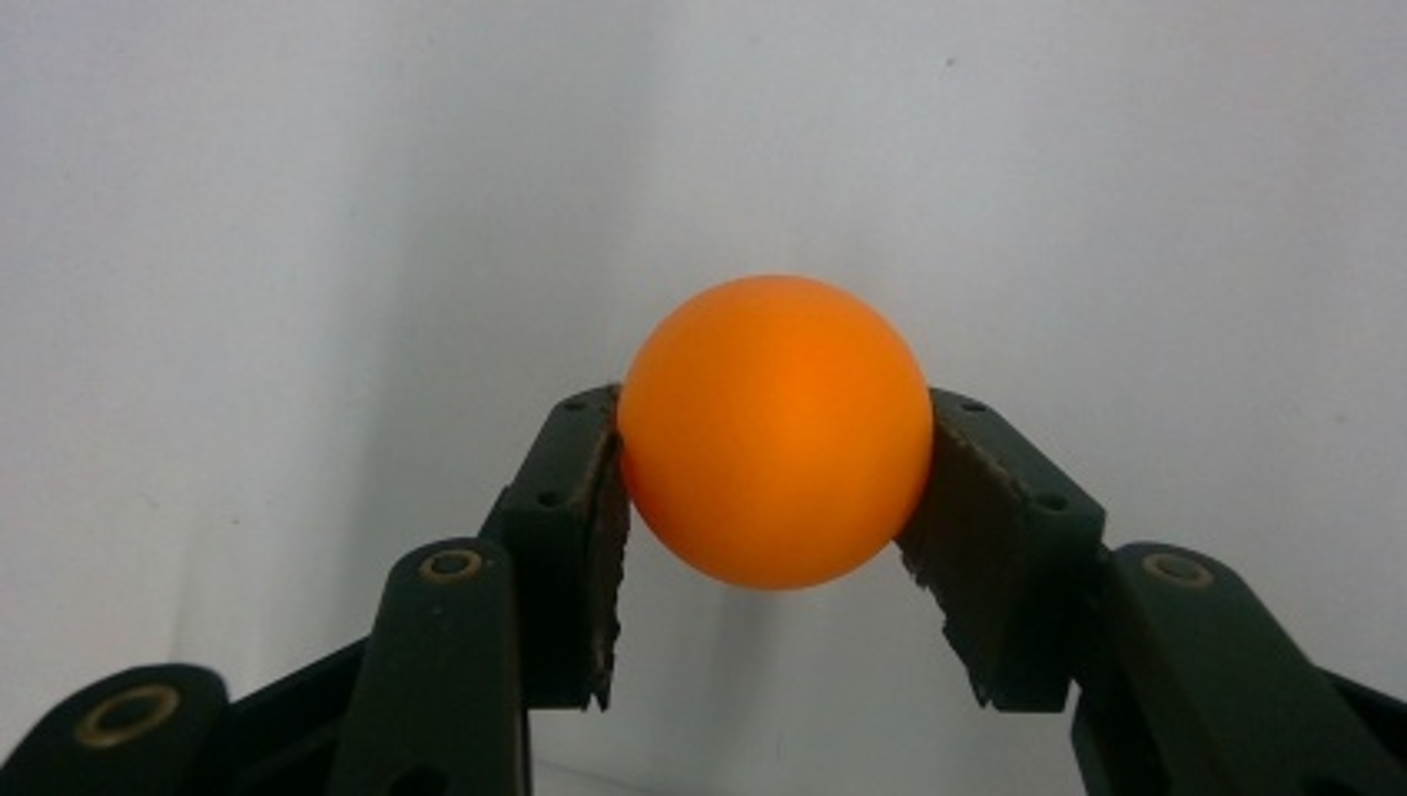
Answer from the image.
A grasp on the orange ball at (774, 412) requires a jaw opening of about 3.5 cm.
